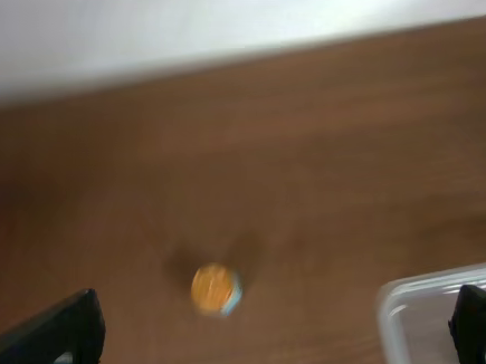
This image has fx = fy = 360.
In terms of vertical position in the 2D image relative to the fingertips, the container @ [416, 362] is further down.
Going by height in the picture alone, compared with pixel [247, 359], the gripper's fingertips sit higher.
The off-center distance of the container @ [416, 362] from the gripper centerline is 13.1 centimeters right.
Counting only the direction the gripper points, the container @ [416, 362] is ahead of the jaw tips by 16.4 centimeters.
